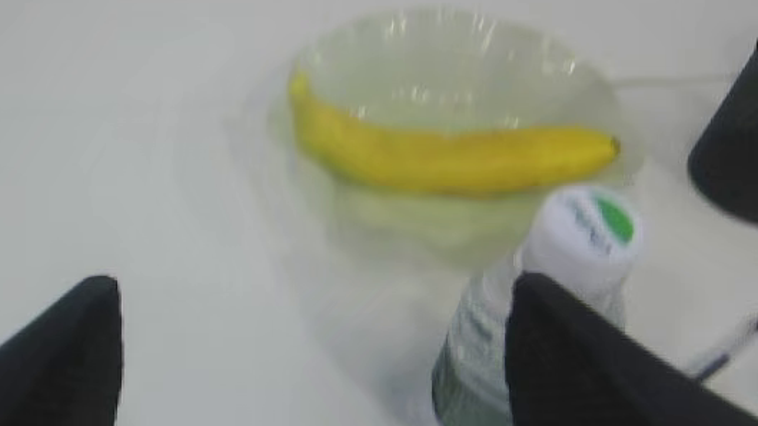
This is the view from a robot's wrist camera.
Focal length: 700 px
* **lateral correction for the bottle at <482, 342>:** right
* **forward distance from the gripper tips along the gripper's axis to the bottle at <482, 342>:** 11.8 cm
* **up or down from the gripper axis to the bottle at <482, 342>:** down
